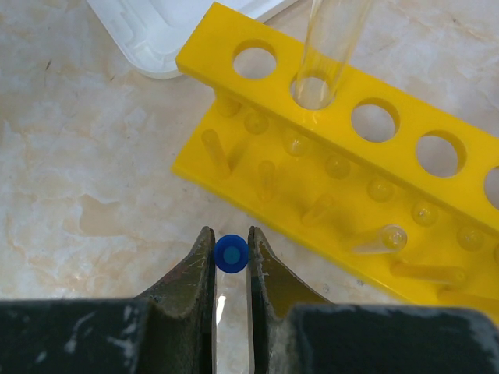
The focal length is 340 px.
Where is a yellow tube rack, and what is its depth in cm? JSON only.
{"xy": [328, 194], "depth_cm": 22.3}
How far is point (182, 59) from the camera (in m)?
0.163
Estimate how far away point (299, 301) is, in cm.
7.6
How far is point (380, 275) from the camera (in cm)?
21.2
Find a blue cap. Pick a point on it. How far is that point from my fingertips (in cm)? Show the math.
Where the fingertips would meet: at (236, 235), depth ~ 14.9 cm
Blue cap: at (229, 251), depth ~ 11.8 cm
Forward = object depth - fingertip depth = 11.8 - 14.9 = -3.1 cm
Right of the fingertips ~ -0.1 cm
Down from the fingertips ~ 0.1 cm
Distance = sqrt(forward**2 + right**2 + down**2) = sqrt((-3.1)**2 + (-0.1)**2 + 0.1**2) = 3.1 cm
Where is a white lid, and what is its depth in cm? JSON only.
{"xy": [149, 25], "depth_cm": 26.2}
